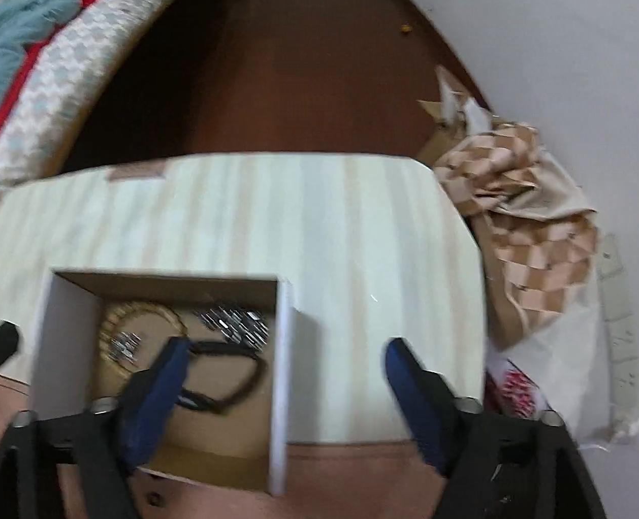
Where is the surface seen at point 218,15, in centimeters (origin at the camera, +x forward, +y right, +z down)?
(122.9, -49.3, -130.3)

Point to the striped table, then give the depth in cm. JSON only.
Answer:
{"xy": [364, 229], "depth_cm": 25.5}

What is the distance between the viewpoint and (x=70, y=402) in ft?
0.548

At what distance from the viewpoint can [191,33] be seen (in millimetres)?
1155

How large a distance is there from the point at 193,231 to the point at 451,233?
0.730 feet

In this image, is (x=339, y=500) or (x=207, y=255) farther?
(x=207, y=255)

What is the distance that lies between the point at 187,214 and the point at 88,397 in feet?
0.615

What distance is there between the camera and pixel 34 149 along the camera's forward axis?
321mm

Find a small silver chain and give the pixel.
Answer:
(125,345)

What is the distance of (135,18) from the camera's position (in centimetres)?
52.5

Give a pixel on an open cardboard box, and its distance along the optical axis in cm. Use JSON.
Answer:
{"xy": [64, 346], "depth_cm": 17.2}

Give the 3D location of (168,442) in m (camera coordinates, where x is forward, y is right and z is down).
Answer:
(0.187, -0.110, 0.139)

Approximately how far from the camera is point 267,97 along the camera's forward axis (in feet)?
3.075

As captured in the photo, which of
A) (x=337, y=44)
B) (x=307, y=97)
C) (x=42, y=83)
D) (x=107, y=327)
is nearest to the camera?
(x=107, y=327)

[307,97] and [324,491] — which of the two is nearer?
[324,491]

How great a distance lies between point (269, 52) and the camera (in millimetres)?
1054

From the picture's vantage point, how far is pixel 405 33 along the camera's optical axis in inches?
45.82

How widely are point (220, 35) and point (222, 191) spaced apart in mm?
1349

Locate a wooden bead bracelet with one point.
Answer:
[133,311]

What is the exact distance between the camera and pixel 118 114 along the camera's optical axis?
36.15 inches

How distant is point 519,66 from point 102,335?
1084 millimetres
